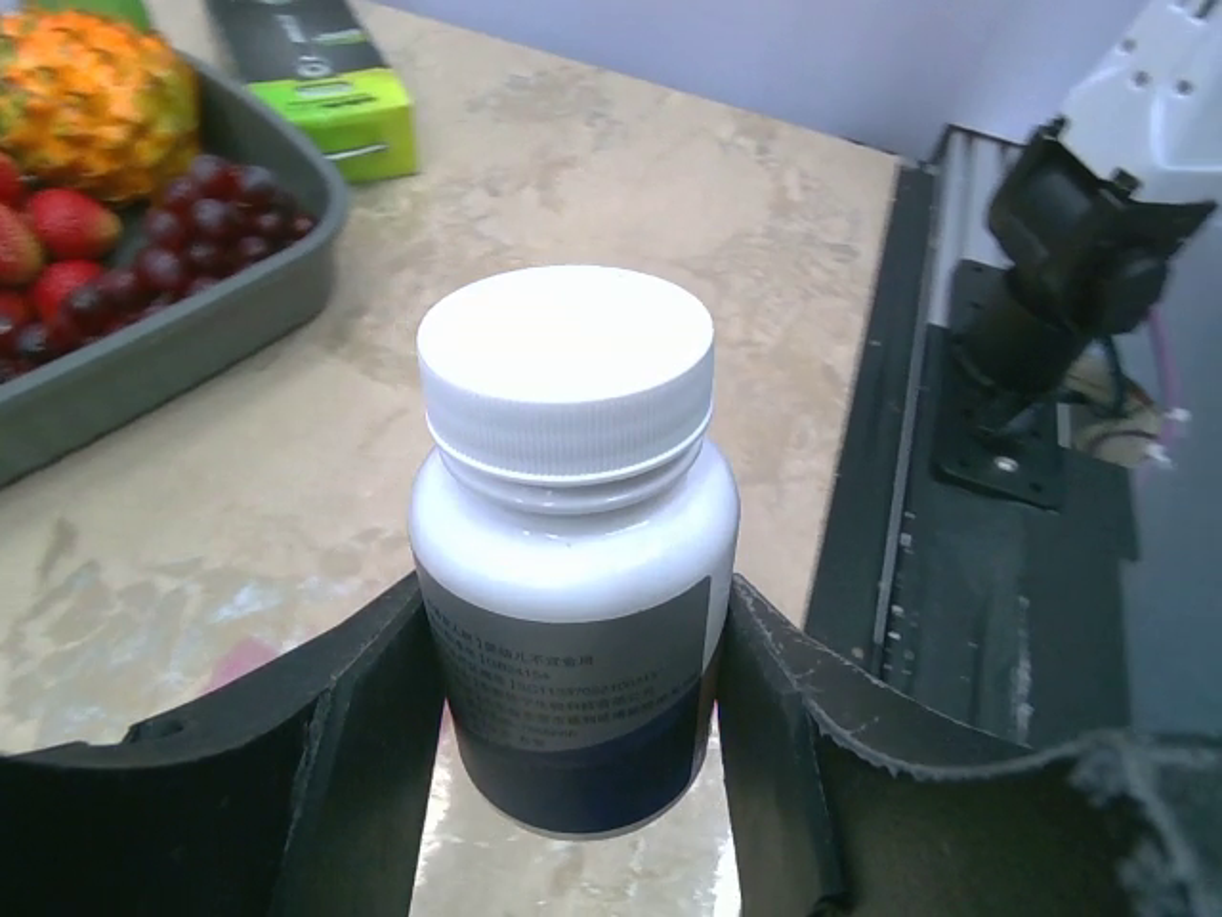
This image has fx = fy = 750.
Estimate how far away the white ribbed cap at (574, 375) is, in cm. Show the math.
Actual size ≈ 3.6 cm
Endpoints: (421, 375), (711, 375)
Apparent size = 711 − 421 = 290 px
Distance = focal length × actual size ÷ apparent size = 750 × 3.6 ÷ 290 = 9.3 cm
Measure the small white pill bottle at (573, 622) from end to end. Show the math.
Actual size ≈ 9.5 cm
Endpoints: (573, 266), (573, 837)
Apparent size = 837 − 266 = 571 px
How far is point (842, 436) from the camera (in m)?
0.425
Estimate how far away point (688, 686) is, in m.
0.116
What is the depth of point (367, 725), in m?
0.094
